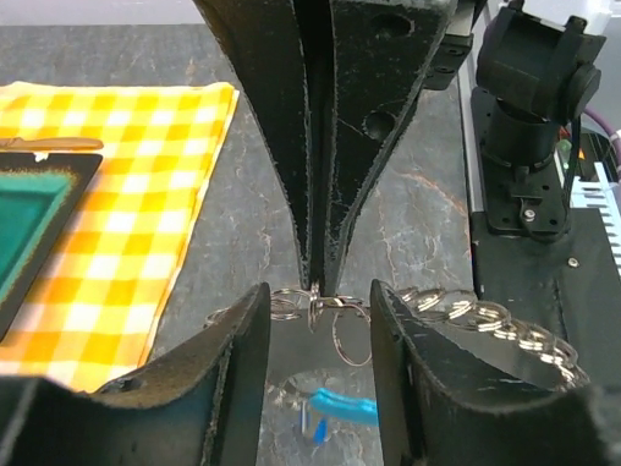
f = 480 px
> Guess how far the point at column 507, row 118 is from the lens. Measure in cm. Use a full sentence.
The camera is separated from the point at column 507, row 118 by 41.0 cm.
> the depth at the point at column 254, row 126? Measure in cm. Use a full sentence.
The z-distance from the camera to the point at column 254, row 126 is 53.0 cm.
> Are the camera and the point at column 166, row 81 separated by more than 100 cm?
No.
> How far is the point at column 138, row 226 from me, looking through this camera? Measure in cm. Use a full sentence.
The camera is separated from the point at column 138, row 226 by 45.1 cm.
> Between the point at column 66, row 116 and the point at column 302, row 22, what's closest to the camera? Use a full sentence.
Between the point at column 66, row 116 and the point at column 302, row 22, the one that comes first in depth is the point at column 302, row 22.
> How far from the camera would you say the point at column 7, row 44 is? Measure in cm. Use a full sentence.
The distance from the camera to the point at column 7, row 44 is 68.6 cm.
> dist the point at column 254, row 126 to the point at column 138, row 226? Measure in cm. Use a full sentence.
The Euclidean distance from the point at column 254, row 126 to the point at column 138, row 226 measures 16.9 cm.
